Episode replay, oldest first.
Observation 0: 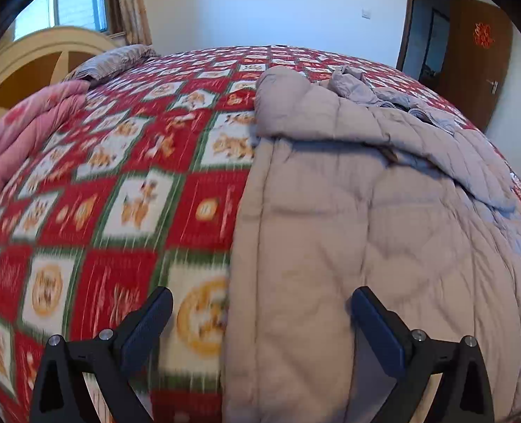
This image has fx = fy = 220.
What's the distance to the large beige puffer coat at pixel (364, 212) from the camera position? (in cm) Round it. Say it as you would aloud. fifteen centimetres
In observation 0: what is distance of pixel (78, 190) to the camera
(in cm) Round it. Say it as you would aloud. nineteen centimetres
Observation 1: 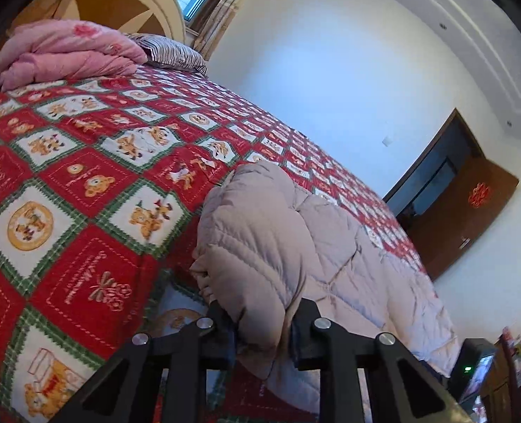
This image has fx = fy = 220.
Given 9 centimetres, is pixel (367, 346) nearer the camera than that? yes
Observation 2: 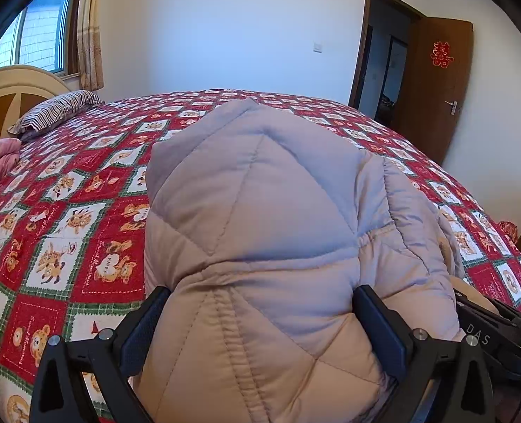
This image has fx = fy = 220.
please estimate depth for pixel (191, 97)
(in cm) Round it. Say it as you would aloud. eighty-three centimetres
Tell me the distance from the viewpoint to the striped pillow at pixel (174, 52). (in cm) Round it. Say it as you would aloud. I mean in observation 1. eighty-six centimetres
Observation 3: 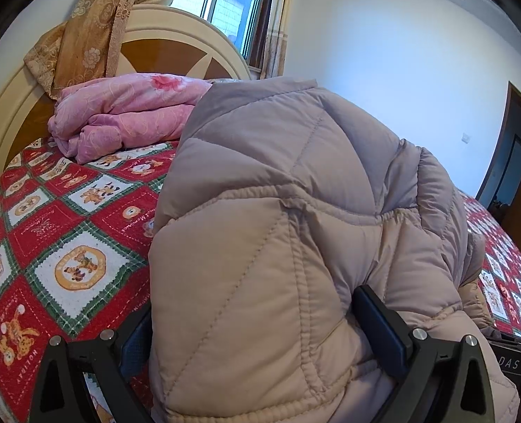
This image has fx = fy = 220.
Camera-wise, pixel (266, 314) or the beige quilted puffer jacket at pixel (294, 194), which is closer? pixel (266, 314)
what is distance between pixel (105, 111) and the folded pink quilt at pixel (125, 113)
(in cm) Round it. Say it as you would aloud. four centimetres
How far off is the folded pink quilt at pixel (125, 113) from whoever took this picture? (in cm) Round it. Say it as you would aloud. thirty-five centimetres
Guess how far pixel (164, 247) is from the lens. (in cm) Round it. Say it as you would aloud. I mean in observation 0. fifteen centimetres
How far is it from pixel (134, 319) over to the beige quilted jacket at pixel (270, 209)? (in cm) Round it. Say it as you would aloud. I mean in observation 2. eight centimetres
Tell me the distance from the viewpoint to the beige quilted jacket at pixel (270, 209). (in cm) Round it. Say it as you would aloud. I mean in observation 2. ten centimetres
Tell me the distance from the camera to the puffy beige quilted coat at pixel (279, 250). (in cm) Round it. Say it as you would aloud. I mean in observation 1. eleven centimetres
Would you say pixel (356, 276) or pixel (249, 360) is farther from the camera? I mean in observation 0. pixel (356, 276)
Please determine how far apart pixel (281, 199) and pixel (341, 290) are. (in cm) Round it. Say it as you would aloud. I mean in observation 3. five centimetres
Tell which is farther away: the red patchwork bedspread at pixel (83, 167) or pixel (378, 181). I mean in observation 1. pixel (378, 181)
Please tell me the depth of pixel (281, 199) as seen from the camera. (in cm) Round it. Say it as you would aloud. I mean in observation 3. nine centimetres
